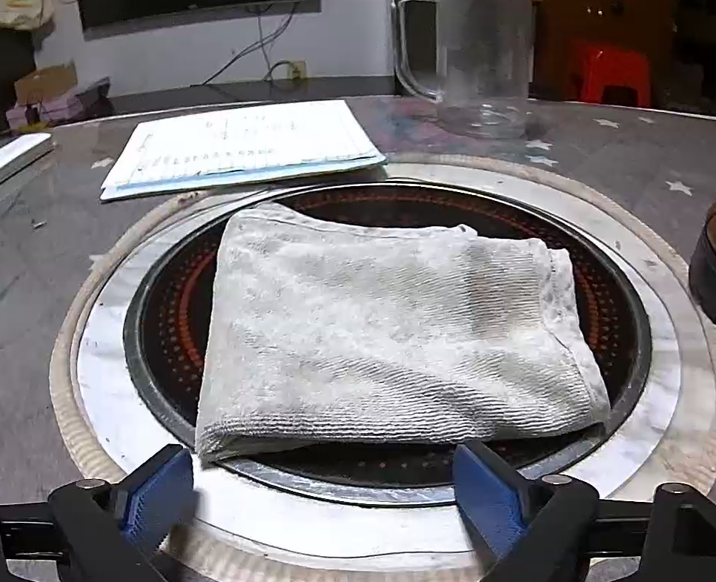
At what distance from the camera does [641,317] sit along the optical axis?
0.752ft

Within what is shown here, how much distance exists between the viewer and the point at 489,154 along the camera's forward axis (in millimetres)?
391

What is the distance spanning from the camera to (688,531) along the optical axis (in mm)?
79

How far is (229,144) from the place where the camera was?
410 millimetres

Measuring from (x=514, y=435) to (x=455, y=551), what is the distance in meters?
0.046

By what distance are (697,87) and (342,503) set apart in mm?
4101

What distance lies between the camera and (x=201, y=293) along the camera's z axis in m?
0.248

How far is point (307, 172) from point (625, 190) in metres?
0.217

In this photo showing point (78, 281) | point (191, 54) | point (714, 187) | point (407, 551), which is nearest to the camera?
point (407, 551)

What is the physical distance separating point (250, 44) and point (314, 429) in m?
2.331

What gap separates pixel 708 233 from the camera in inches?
8.82

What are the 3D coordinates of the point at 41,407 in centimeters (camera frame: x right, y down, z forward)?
(-11.8, 4.3, 18.0)

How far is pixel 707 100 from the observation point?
129.20 inches

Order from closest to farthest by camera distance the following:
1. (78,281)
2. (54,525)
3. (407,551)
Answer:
(54,525) < (407,551) < (78,281)

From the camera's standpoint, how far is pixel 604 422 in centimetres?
17.8

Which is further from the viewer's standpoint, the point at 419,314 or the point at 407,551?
the point at 419,314

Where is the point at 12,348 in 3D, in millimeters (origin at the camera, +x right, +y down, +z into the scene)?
(-152, 24, 209)

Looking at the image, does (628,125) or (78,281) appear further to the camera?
(628,125)

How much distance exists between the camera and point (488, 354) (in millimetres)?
190

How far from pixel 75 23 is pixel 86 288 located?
241.0 cm

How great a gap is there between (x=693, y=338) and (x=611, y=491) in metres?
0.101

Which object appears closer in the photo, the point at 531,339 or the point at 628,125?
the point at 531,339

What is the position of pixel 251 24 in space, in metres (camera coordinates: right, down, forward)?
(-0.433, -1.137, 2.126)
